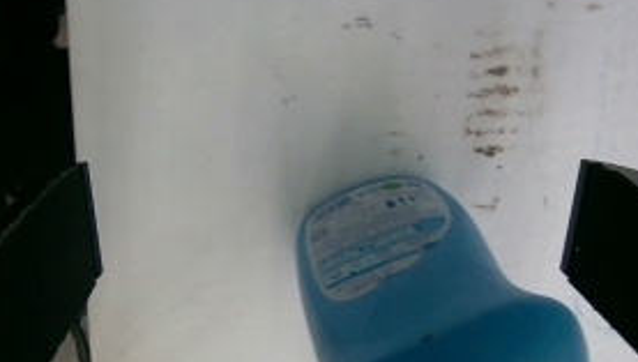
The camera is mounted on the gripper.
Is it the case that point column 411, row 335 is closer to the camera than point column 245, row 100? (yes/no) Answer: yes
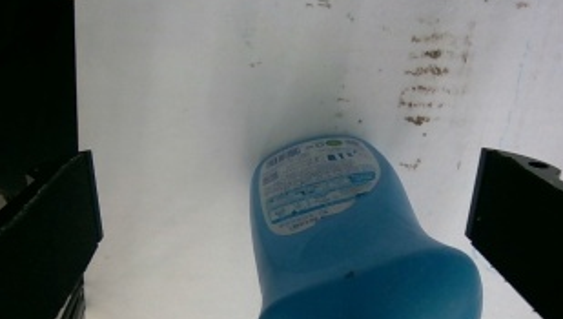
Is it the case that point column 250, row 259 is closer to the camera than point column 347, row 28? (yes/no) Answer: no
